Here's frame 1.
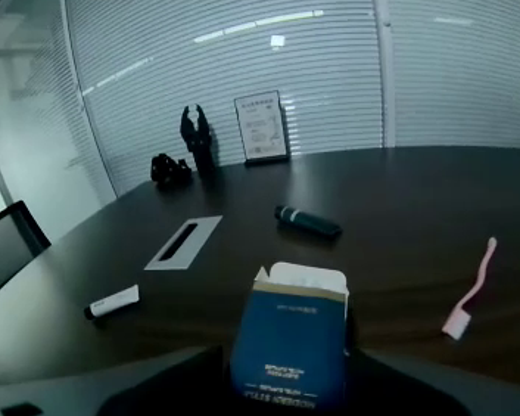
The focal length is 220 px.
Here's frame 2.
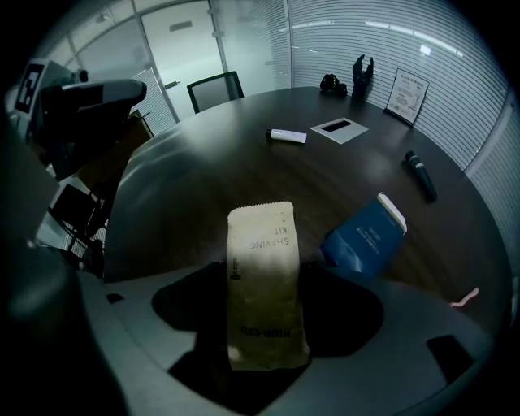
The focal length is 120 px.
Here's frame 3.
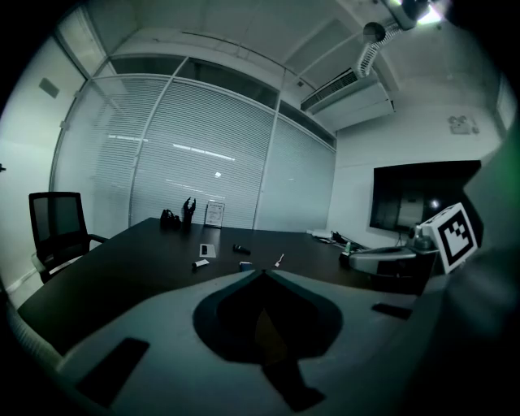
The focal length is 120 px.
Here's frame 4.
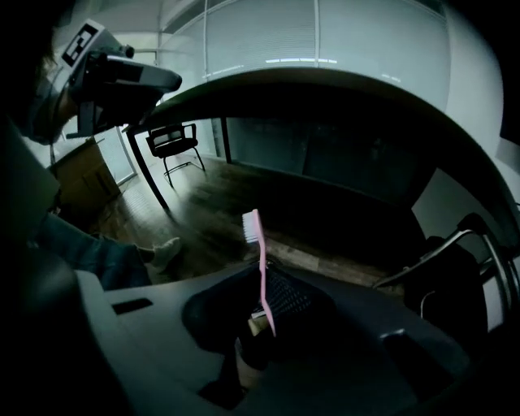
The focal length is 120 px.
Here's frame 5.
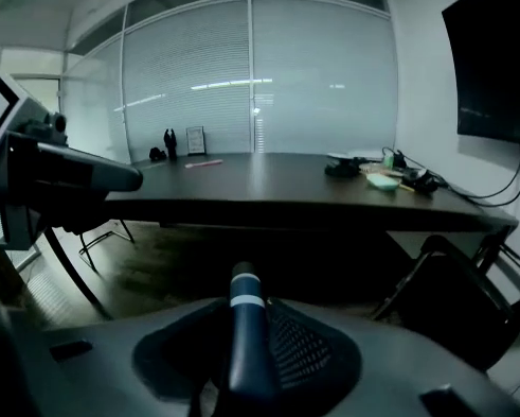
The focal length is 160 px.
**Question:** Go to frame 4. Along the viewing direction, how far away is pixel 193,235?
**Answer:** ~78 centimeters

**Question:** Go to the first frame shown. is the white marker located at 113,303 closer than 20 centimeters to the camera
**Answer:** no

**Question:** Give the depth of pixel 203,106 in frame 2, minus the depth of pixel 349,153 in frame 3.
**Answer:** -82 centimeters

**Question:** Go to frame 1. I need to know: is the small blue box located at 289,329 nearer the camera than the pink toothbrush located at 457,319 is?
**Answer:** yes

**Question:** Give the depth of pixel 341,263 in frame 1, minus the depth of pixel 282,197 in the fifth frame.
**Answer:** -4 centimeters

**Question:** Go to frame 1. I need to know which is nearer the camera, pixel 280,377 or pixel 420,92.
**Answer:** pixel 280,377

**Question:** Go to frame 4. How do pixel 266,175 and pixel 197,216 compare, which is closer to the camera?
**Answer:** pixel 197,216

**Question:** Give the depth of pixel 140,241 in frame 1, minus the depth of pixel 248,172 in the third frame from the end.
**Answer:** -89 centimeters

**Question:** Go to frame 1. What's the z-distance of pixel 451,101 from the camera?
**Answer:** ~65 centimeters

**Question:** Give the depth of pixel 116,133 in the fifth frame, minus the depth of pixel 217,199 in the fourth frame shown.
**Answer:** 24 centimeters

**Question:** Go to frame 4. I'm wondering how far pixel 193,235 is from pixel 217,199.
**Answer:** ~38 centimeters

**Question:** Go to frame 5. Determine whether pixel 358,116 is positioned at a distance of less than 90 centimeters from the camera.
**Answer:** no

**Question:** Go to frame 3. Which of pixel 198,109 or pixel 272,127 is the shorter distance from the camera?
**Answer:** pixel 198,109

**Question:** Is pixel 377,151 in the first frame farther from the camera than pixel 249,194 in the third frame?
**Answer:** no

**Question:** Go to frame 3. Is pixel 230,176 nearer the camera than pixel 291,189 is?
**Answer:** yes

